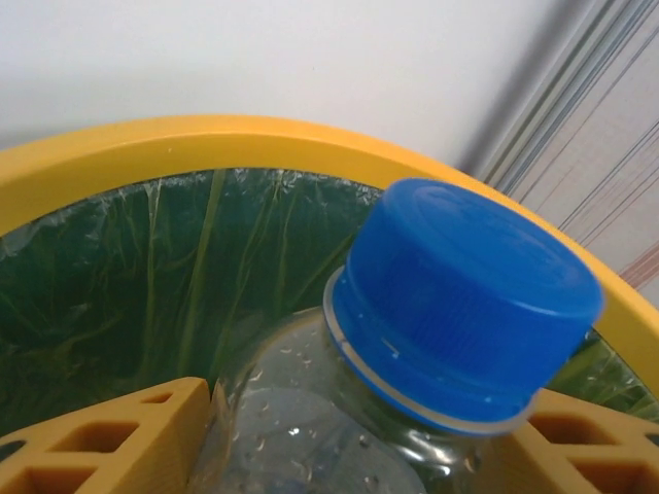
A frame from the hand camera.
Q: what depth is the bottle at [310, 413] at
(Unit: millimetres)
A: Approximately 69 mm
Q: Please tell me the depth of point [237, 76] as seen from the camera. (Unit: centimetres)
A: Approximately 36.7 cm
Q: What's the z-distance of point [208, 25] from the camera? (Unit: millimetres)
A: Approximately 319 mm
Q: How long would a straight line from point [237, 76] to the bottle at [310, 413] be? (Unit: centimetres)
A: Approximately 35.8 cm
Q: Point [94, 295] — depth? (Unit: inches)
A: Approximately 6.1 in
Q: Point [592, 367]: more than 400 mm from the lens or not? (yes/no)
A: No
